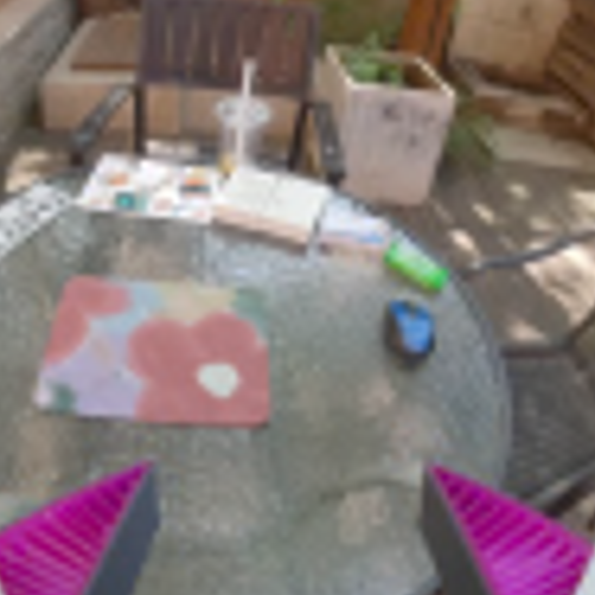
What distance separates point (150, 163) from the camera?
0.906m

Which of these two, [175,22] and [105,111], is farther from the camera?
[175,22]

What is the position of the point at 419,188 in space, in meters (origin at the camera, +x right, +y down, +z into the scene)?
(0.500, -0.442, 2.229)

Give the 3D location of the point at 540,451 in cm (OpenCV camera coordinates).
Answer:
(49.2, 31.6, 103.2)

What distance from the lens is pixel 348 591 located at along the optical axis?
1.507ft

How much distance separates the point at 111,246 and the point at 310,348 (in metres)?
0.310

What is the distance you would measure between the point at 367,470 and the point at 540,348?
2.726 feet

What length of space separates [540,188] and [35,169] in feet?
7.841

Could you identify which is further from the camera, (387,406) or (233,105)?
(233,105)

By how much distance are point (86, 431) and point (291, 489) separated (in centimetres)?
21.7

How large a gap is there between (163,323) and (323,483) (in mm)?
272

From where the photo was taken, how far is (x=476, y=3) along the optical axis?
3.149 metres

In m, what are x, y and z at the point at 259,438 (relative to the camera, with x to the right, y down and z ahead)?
(-0.039, 0.147, 0.572)

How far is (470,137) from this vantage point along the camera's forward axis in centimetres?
286.5

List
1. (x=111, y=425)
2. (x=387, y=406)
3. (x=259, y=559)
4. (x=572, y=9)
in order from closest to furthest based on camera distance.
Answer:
(x=259, y=559) < (x=111, y=425) < (x=387, y=406) < (x=572, y=9)

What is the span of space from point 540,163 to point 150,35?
2304mm

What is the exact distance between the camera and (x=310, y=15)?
1352mm

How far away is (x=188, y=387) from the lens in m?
0.603

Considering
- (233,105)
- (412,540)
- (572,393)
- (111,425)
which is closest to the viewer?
(412,540)

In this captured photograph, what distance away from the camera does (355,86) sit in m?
1.870

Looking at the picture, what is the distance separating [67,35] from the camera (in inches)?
111.55

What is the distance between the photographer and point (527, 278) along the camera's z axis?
2.079 metres

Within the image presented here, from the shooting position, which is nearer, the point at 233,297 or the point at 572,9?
the point at 233,297
